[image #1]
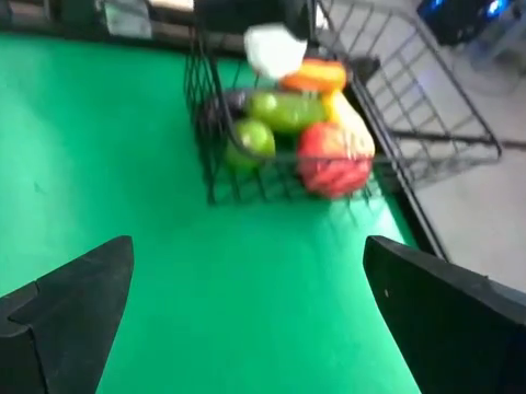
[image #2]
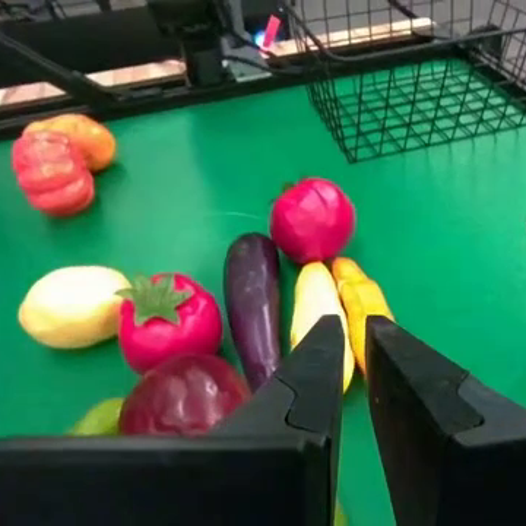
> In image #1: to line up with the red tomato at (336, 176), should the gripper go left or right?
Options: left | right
right
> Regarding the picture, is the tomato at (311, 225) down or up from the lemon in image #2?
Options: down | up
up
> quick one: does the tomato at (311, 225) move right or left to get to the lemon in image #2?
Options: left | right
left
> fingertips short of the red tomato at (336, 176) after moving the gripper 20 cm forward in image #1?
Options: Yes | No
Yes
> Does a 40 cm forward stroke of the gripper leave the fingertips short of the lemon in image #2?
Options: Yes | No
No
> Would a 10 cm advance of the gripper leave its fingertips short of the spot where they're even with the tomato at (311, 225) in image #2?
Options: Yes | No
Yes
